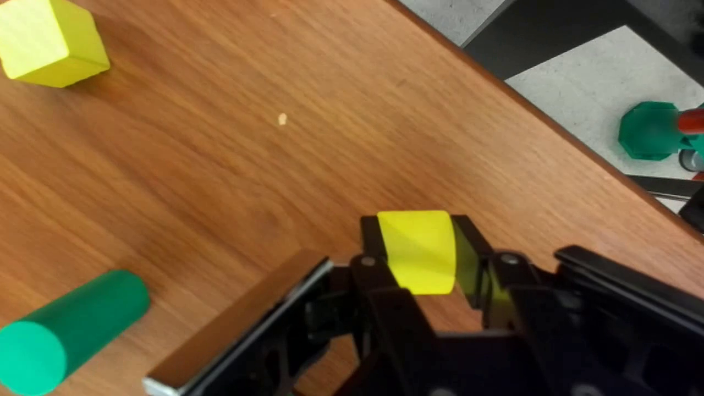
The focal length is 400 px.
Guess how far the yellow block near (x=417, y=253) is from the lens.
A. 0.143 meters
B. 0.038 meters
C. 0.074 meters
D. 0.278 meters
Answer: A
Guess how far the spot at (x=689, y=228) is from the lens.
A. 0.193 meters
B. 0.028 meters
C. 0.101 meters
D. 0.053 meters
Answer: A
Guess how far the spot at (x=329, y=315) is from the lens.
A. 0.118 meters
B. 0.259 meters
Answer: A
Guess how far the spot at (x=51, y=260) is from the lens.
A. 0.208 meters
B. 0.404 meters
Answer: A
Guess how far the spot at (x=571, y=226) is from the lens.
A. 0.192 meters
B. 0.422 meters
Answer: A
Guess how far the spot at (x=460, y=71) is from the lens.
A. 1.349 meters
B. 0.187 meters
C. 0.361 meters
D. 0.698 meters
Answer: B
